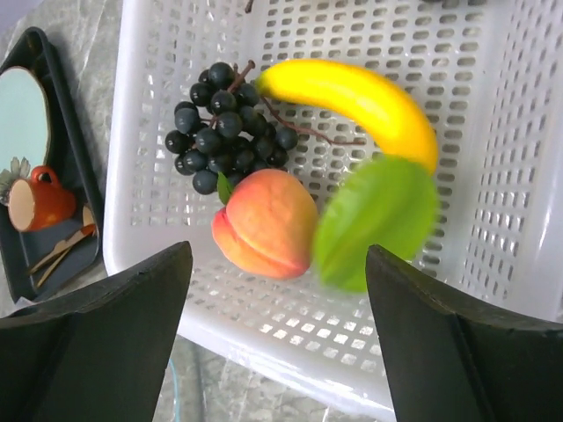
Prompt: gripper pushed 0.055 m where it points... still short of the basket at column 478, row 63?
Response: Yes.

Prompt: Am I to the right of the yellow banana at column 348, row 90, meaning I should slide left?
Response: No.

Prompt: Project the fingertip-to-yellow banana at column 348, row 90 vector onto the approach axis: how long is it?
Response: 0.118 m.

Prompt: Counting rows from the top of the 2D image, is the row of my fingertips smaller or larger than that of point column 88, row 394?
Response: Smaller.

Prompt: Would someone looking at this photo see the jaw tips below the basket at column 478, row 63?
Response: Yes.

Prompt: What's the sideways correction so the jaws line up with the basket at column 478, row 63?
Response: Right 0.125 m.

